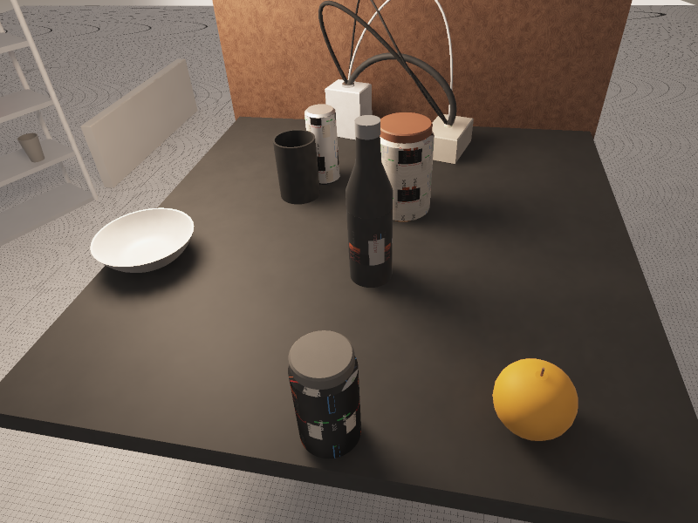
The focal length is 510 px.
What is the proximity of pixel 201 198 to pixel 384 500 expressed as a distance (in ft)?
2.407

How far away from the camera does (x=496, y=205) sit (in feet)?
2.793

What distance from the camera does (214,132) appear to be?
8.514 feet

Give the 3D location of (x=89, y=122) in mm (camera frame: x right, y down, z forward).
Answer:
(-1045, -560, 2044)

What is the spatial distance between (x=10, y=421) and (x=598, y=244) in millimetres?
800

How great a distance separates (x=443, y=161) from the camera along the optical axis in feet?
3.191

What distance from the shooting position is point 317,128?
857mm

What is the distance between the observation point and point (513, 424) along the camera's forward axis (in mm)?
486

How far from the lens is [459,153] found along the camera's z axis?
974 millimetres

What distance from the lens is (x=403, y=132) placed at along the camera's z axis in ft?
2.403

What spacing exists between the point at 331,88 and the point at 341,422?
74.6cm

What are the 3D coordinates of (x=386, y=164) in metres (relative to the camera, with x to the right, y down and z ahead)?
(0.057, -0.147, 0.765)

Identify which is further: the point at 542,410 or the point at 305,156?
the point at 305,156

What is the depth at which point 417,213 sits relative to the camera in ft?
2.671

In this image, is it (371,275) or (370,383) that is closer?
(370,383)

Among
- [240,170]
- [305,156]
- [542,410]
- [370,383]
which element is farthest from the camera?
[240,170]

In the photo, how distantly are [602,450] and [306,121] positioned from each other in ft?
2.113

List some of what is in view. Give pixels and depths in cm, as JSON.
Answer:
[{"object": "bottle", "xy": [369, 208], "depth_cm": 62.3}, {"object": "jar", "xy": [407, 162], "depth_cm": 75.1}, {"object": "can", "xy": [325, 140], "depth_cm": 87.2}, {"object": "bowl", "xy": [143, 240], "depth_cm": 80.7}]
